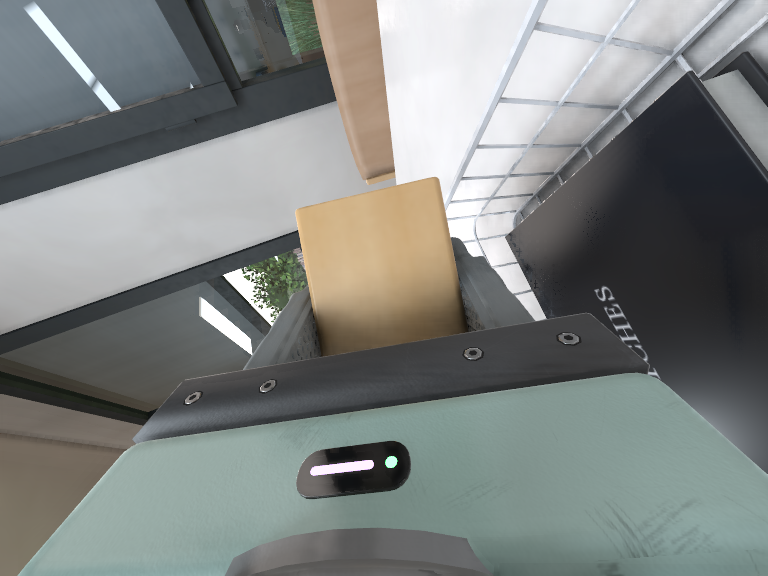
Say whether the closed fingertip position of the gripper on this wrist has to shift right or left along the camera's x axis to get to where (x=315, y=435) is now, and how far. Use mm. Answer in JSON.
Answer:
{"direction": "left", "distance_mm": 17}

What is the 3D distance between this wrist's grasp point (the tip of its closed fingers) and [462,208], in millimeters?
252

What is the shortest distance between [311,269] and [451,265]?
61mm

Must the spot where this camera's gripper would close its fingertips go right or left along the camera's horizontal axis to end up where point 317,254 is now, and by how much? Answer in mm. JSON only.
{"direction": "left", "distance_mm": 33}

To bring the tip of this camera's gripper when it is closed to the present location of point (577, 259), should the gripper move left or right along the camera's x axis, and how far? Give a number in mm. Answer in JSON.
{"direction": "right", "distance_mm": 122}

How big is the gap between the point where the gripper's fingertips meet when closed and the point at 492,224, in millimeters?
204

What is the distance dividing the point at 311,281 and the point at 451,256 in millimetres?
62

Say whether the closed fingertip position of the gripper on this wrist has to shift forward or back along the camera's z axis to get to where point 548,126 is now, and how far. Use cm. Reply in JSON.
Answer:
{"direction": "forward", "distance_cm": 3.1}

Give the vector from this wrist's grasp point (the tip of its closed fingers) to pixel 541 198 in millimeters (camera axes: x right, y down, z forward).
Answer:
(130, -64, 64)

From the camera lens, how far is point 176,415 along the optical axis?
0.234 feet

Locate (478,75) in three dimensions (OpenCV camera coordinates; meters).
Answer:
(0.086, -0.194, 0.268)

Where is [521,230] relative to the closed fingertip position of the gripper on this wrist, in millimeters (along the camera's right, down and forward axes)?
(107, -34, 52)

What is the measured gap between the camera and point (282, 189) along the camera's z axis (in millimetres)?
1080

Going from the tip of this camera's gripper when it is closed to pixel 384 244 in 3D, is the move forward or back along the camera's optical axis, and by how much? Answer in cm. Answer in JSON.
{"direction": "back", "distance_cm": 5.8}

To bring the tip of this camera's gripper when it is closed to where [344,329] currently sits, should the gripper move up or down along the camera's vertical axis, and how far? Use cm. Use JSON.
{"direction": "down", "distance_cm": 3.0}

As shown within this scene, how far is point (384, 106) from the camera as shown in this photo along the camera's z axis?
72.1 centimetres

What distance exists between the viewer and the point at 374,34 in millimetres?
626

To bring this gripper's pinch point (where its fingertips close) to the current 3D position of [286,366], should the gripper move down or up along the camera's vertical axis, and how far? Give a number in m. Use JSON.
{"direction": "down", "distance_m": 0.033}

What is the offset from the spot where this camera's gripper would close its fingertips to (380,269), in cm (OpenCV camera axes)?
(-0.5, 0.4, -5.8)

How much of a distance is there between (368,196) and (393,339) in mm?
63
